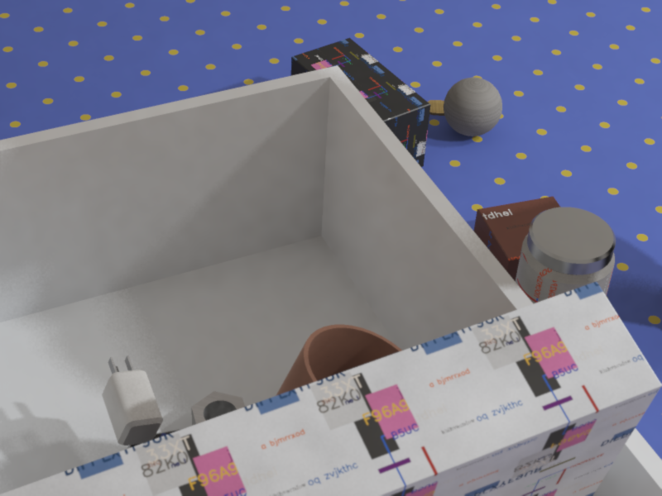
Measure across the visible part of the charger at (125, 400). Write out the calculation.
Physical span ≈ 3.5 cm
Edges: (106, 407), (152, 391)
Span in pixels = √((152 - 106)² + (407 - 391)²) = 49 px
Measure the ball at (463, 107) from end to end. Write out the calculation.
Physical span ≈ 5.5 cm
Edges: (443, 107), (501, 107)
Span in pixels = 501 - 443 = 58 px
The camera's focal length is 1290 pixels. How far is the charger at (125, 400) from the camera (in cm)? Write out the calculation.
Depth = focal length × physical span / span in pixels = 1290 × 3.5 / 49 = 92.1 cm
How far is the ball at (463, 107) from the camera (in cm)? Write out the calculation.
Depth = focal length × physical span / span in pixels = 1290 × 5.5 / 58 = 122.3 cm
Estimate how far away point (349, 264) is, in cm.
108.7
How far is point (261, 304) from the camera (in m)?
1.064
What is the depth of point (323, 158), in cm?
107.5
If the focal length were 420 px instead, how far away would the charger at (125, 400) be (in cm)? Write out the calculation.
Depth = focal length × physical span / span in pixels = 420 × 3.5 / 49 = 30.0 cm
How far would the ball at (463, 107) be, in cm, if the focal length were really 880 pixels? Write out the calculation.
Depth = focal length × physical span / span in pixels = 880 × 5.5 / 58 = 83.4 cm
